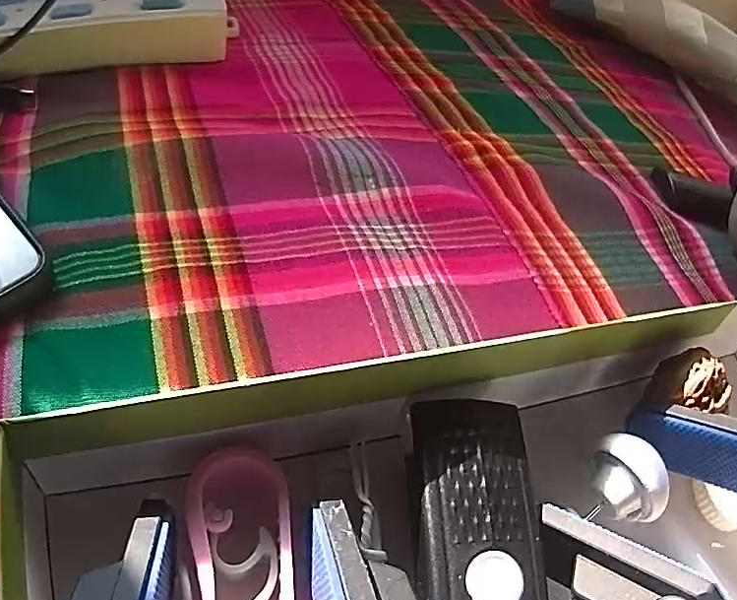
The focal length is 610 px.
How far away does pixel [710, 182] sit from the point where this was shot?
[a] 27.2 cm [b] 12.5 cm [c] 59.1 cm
[a]
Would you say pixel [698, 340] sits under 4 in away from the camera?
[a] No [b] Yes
[a]
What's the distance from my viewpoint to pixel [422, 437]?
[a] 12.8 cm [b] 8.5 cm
[a]
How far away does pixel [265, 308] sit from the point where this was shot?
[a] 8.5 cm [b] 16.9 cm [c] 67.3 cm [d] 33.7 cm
[b]
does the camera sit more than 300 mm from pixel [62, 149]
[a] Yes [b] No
[b]
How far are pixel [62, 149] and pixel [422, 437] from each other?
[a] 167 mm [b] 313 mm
[a]
